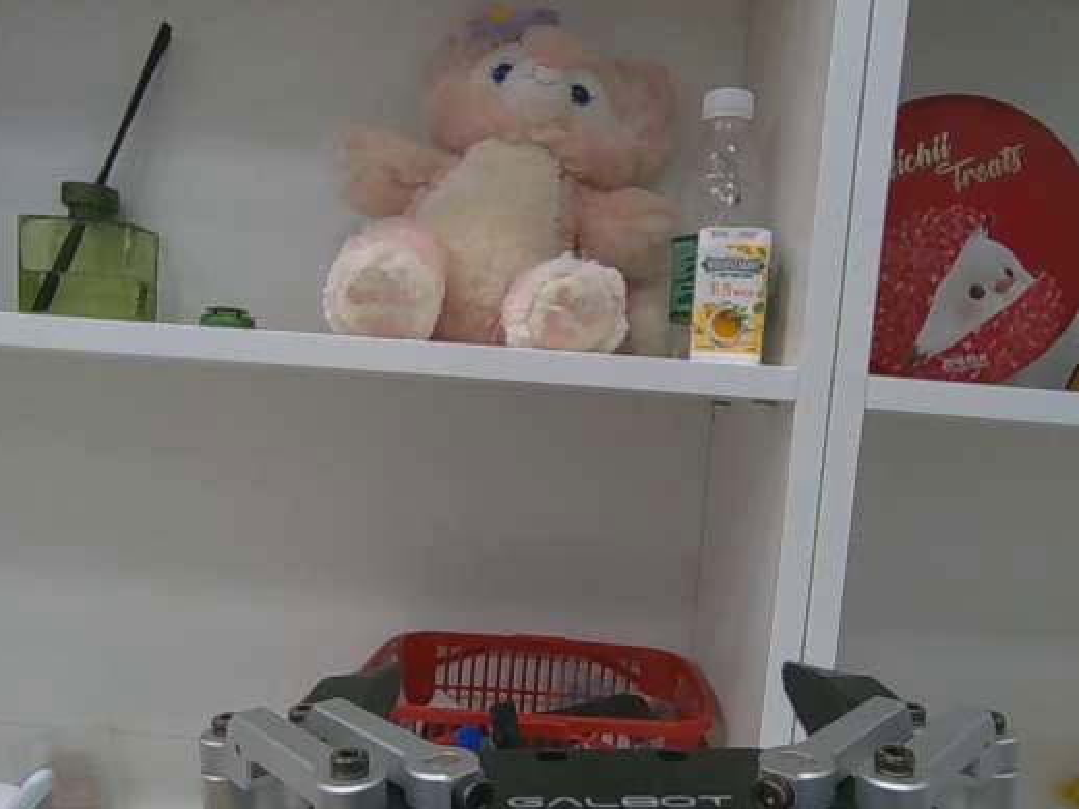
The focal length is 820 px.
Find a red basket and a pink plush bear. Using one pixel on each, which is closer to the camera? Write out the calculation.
Red basket: pixel (458, 675), depth: about 68.8 cm
Pink plush bear: pixel (518, 236), depth: about 53.8 cm
Comparison: 53.8 < 68.8
Closer: pink plush bear
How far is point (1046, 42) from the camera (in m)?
0.635
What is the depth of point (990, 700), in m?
0.707
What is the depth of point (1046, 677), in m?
0.703
